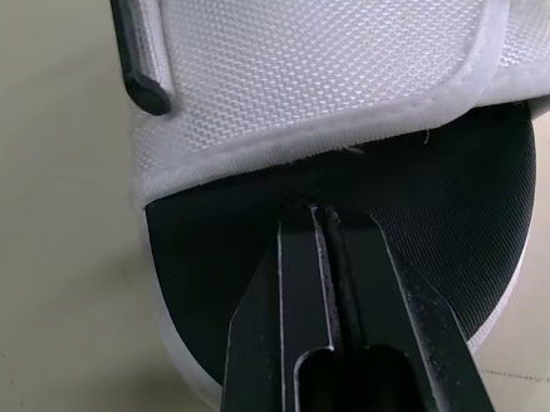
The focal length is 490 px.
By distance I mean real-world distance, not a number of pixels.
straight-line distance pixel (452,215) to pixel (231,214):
0.046 meters.
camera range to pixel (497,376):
0.107 meters.
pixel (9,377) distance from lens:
0.120 meters.
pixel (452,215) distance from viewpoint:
0.100 meters.
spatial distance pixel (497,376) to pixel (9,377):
0.114 meters.
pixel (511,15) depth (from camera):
0.098 meters.
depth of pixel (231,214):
0.106 meters.
